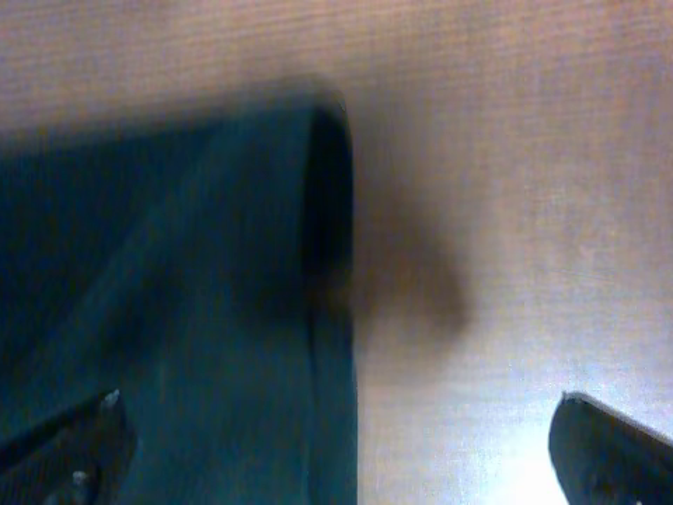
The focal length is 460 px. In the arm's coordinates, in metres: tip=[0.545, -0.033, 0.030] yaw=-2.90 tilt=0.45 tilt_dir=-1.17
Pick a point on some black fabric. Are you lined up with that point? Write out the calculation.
Black fabric: pixel (110, 260)
Spot straight below the gripper: (349, 375)
Error right in the image ≈ -0.071 m
Error up in the image ≈ 0.033 m
Image right, in the arm's axes = (cos(yaw), sin(yaw)) = (cos(-2.90), sin(-2.90)) = (-0.971, -0.239)
Image up, in the arm's axes = (-sin(yaw), cos(yaw)) = (0.239, -0.971)
Move = error right * image right + error up * image up = -0.071 * (-0.971, -0.239) + 0.033 * (0.239, -0.971) = (0.077, -0.015) m
Goal = tip + move = (0.545, -0.033) + (0.077, -0.015) = (0.622, -0.048) m
Distance to move = sqrt(0.077^2 + (-0.015)^2) = 0.078 m
Lined up (within 0.02 m)? 0.078 >= 0.02, so no
